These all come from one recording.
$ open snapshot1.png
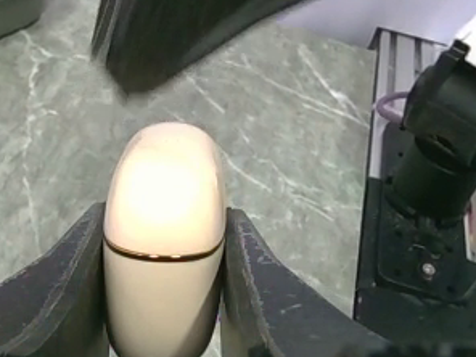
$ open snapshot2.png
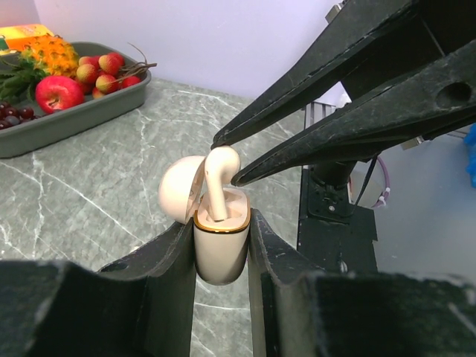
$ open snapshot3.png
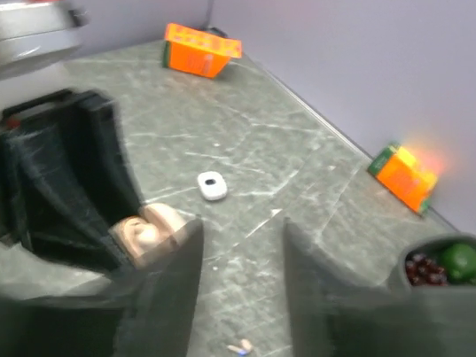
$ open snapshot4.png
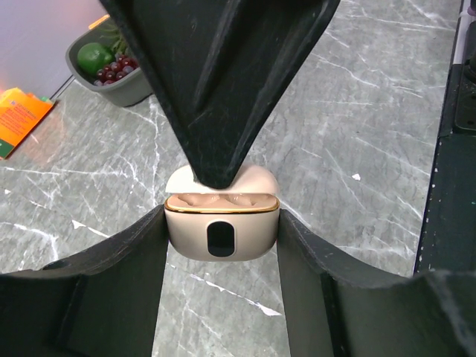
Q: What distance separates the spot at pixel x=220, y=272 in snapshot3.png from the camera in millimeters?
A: about 523 millimeters
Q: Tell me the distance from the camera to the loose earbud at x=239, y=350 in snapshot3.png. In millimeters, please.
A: about 461 millimeters
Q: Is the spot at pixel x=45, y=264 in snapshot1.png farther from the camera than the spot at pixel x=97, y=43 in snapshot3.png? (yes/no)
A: no
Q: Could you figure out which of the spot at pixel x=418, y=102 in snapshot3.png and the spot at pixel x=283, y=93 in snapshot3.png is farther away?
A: the spot at pixel x=283, y=93 in snapshot3.png
